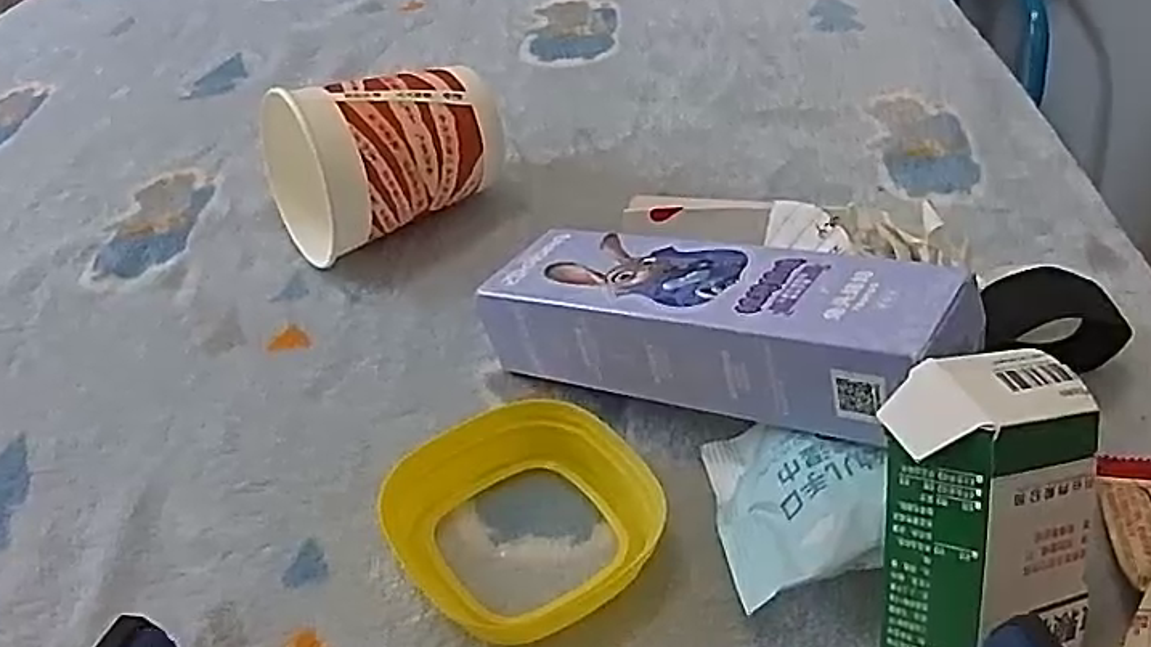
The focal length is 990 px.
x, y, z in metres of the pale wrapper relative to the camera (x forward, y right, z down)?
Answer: (0.251, 0.055, 0.035)
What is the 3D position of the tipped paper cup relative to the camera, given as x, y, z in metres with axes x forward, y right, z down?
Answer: (0.348, -0.070, -0.080)
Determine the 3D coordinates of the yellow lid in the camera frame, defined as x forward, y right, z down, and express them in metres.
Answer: (0.286, -0.016, 0.041)
